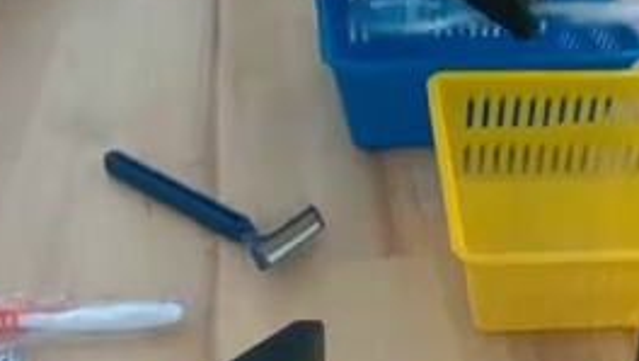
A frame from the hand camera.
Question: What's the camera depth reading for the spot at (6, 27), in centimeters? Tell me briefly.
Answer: About 49.7 cm.

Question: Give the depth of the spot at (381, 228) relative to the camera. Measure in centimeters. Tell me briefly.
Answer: Around 35.3 cm.

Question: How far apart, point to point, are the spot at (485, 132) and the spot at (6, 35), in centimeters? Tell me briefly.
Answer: Looks like 29.7 cm.

